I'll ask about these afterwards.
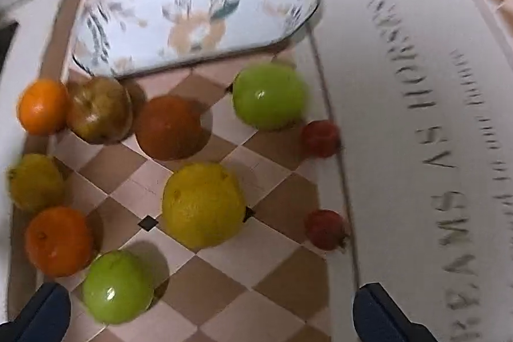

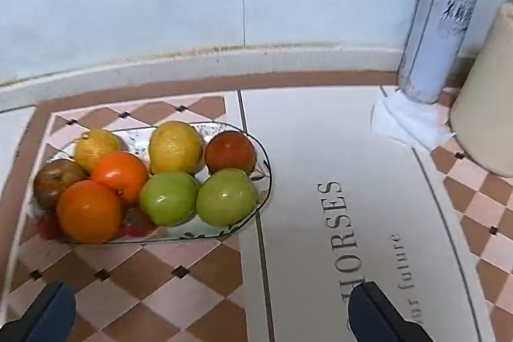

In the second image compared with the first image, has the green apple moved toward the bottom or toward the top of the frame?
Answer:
toward the bottom
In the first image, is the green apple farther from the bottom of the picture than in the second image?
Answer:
yes
